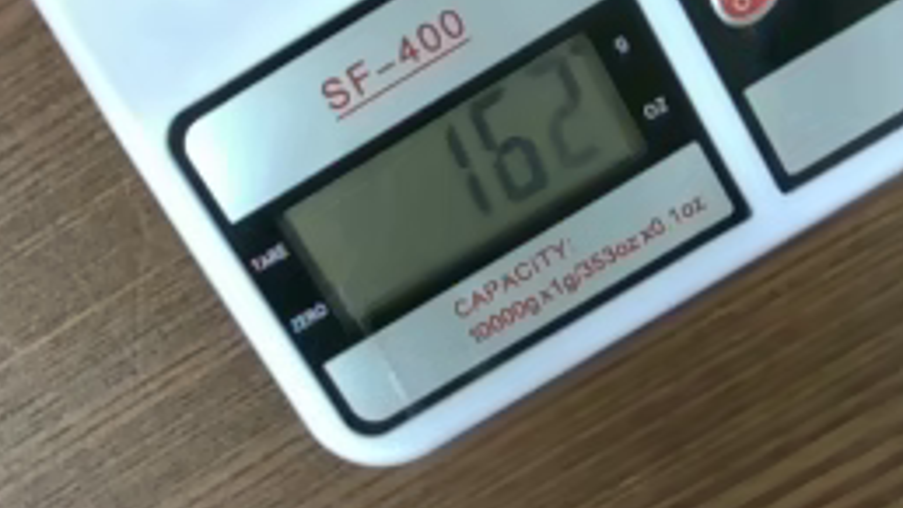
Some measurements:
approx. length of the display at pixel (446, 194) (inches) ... 2.0
